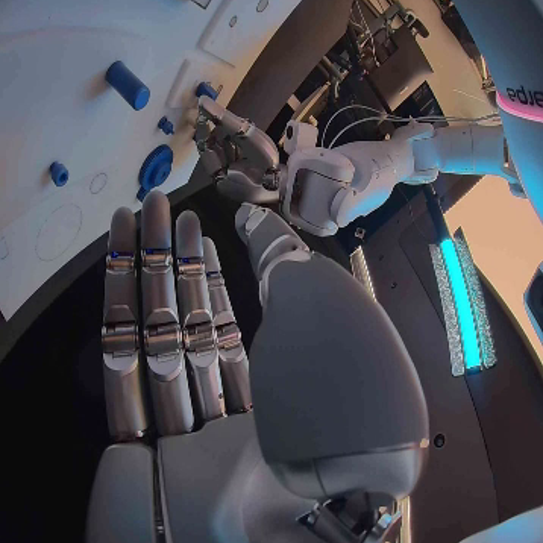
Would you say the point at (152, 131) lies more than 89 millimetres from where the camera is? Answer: Yes
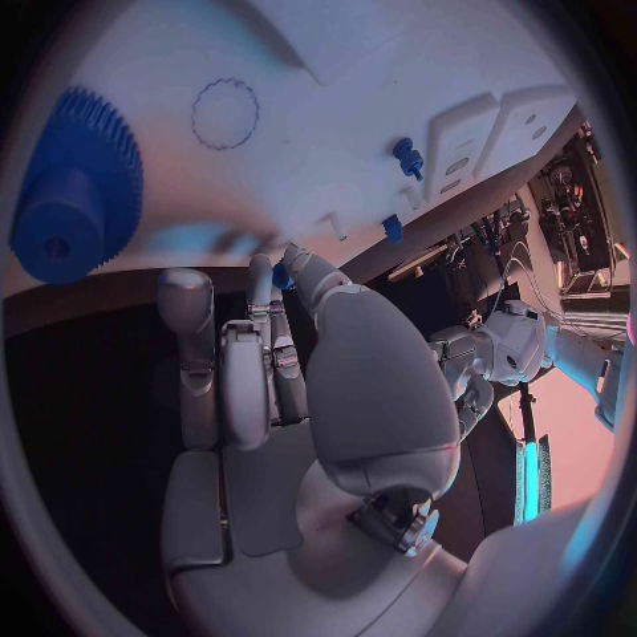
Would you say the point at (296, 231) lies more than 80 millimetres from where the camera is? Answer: Yes
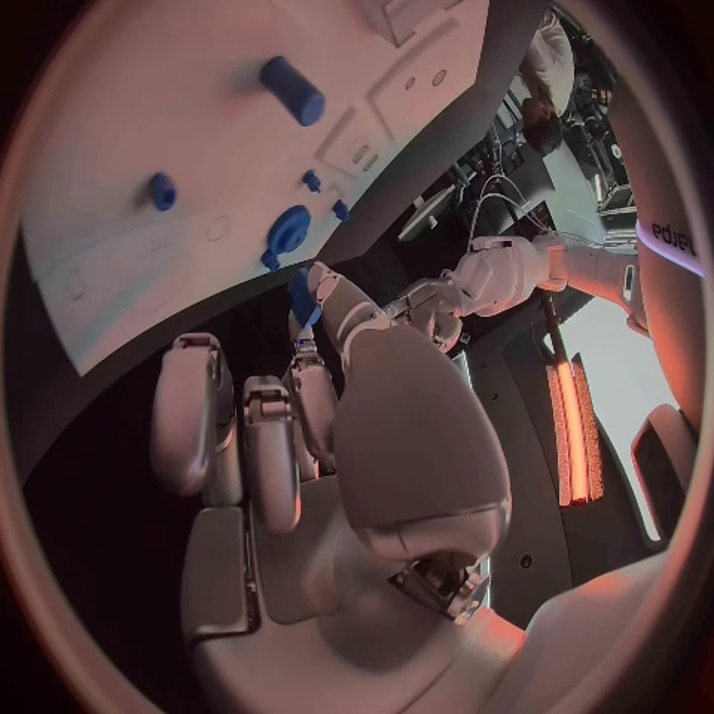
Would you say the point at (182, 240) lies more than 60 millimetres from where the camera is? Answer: Yes
